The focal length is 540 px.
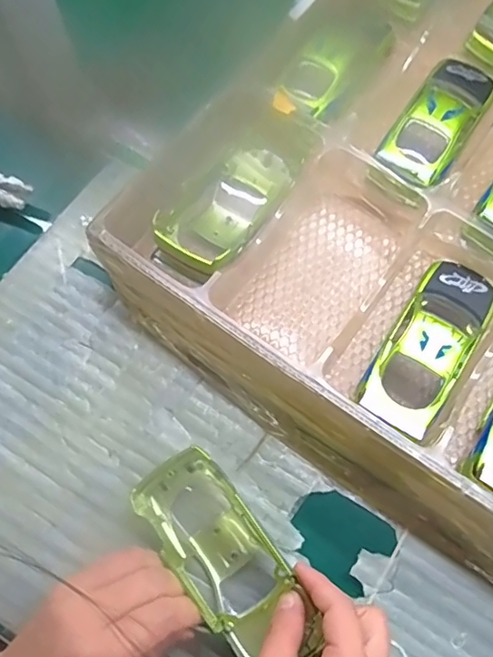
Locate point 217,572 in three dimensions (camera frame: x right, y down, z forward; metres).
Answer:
(-0.017, 0.145, 0.306)

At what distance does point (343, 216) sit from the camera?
0.39 metres

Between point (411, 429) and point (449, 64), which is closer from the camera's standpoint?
point (411, 429)

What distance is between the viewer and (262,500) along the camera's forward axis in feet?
1.06

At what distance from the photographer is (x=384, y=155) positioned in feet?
1.24

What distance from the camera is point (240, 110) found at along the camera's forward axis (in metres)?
0.39

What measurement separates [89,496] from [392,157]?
301 mm

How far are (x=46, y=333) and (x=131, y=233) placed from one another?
8.8 cm

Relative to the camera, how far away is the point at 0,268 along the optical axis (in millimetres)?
382

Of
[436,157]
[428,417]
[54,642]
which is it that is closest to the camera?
[54,642]

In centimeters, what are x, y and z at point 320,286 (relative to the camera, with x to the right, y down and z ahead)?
(5.1, -2.8, 37.0)

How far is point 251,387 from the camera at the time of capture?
1.122 ft

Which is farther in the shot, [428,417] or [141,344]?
[141,344]

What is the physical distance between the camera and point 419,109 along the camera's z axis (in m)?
0.39

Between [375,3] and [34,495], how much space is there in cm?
42.8

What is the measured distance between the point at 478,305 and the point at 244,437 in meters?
0.17

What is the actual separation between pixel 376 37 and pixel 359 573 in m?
0.39

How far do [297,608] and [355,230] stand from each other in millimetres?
251

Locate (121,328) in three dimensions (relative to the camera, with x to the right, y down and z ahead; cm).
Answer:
(-8.4, 0.1, 36.7)

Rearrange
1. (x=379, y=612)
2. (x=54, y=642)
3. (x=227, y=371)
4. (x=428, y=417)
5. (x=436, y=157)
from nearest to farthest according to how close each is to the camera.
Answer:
(x=54, y=642) < (x=379, y=612) < (x=428, y=417) < (x=227, y=371) < (x=436, y=157)

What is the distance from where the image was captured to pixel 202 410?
346 mm

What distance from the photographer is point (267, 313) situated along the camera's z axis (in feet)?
1.19

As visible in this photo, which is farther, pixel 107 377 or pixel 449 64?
pixel 449 64
